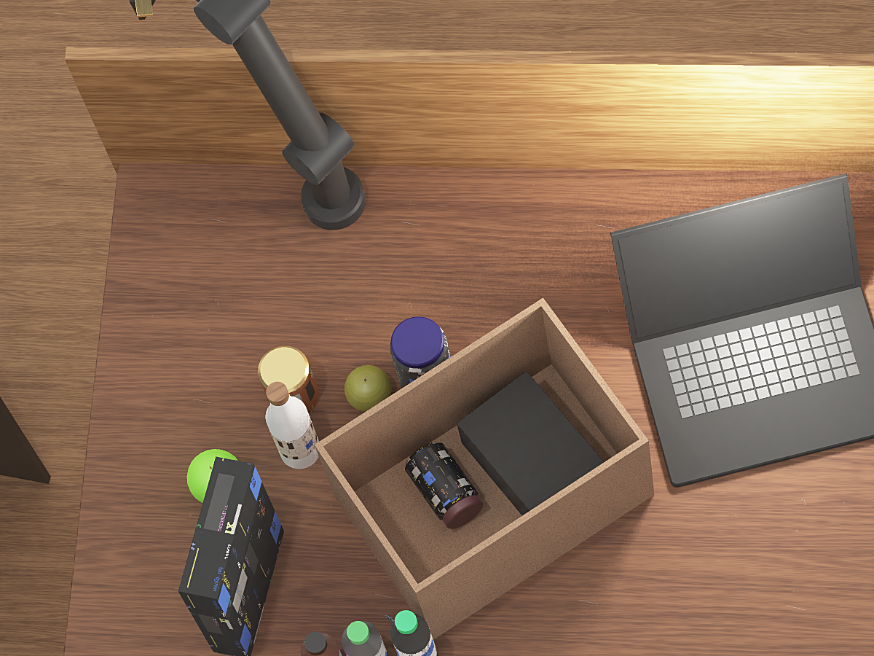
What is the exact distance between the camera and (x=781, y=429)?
4377 mm

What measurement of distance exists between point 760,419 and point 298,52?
0.84 metres

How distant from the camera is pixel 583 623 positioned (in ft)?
14.13

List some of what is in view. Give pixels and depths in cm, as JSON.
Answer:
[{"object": "box", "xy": [231, 557], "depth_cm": 411.9}, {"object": "can", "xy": [289, 374], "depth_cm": 438.0}]

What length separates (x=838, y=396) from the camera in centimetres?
438.8

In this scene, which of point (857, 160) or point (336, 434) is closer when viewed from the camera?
point (336, 434)

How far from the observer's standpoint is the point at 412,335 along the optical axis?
434.4 cm

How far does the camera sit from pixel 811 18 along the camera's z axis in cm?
550.0

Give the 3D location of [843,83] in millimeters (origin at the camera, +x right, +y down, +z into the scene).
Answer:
(568, -342, 4274)

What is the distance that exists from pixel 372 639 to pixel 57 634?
112.2 cm

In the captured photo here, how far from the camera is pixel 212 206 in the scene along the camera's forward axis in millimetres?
4618

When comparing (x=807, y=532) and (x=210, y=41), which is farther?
(x=210, y=41)

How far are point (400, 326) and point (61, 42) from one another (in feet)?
5.01

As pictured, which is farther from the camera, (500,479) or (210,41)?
(210,41)

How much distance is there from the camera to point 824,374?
4402mm

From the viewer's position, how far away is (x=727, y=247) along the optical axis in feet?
14.30

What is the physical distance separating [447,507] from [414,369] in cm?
20.2

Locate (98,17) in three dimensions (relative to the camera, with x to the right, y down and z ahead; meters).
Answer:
(-0.625, -0.572, 5.648)
